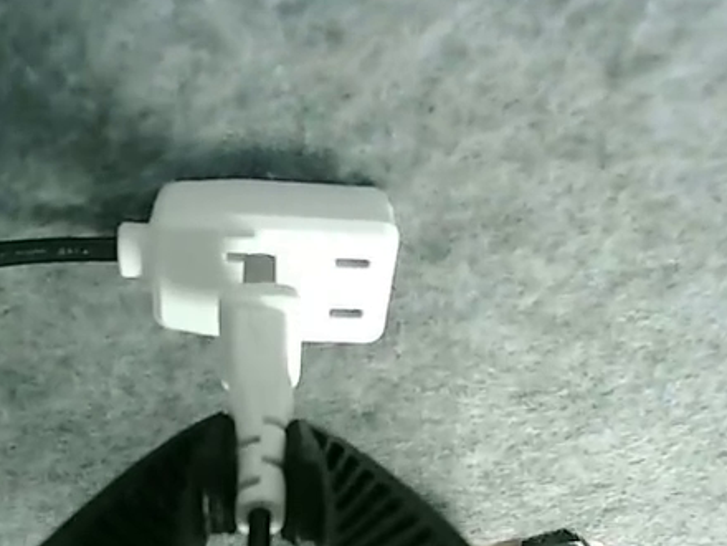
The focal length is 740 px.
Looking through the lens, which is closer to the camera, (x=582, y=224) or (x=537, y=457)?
(x=582, y=224)

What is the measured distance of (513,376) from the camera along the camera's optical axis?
7.79 inches

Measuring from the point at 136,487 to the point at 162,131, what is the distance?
2.91 inches

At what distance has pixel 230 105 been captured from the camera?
0.480 ft

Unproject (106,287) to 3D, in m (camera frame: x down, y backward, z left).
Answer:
(0.003, -0.166, 0.058)

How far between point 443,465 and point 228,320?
0.107m

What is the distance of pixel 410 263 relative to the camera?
6.82 inches

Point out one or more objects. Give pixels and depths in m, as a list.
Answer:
- white outlet socket [270,257]: 0.147 m
- white two-prong plug [263,349]: 0.127 m

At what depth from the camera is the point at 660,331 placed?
196mm

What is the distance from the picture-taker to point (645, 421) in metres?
0.215

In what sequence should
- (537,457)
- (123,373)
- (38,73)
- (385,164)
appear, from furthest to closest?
(537,457), (123,373), (385,164), (38,73)

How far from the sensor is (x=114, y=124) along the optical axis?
0.145 meters

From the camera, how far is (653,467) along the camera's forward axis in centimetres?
22.7

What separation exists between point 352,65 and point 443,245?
47 millimetres

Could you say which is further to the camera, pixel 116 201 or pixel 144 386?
pixel 144 386

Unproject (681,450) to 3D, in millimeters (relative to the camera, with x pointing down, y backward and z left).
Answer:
(52, -224, -93)

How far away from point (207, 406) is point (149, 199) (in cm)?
6.1

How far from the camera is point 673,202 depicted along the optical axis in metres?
0.174
